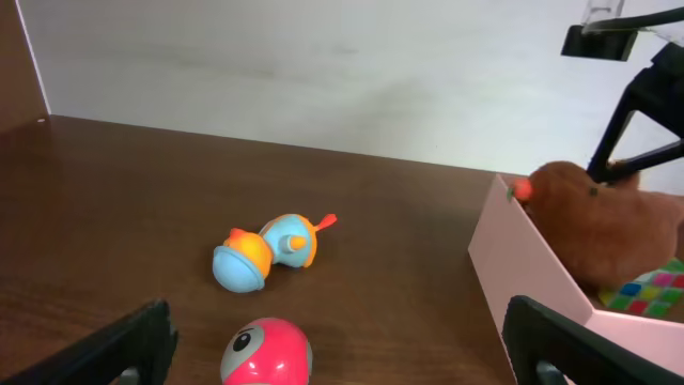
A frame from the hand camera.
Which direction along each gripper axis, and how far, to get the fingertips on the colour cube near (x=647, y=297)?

Right: 29.7 cm, down: 16.6 cm, forward: 18.5 cm.

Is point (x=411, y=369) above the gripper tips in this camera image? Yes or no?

No.

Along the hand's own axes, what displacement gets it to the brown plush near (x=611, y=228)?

Right: 23.3 cm, down: 8.6 cm, forward: 18.4 cm.

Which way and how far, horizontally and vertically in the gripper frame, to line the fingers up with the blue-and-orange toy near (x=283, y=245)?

Left: 5.5 cm, down: 11.7 cm.

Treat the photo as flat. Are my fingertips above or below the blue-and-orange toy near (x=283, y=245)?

Below.

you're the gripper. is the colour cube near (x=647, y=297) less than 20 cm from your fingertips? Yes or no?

No.

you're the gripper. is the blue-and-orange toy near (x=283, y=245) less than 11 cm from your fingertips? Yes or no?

No.

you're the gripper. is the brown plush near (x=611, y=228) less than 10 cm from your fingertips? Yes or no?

No.

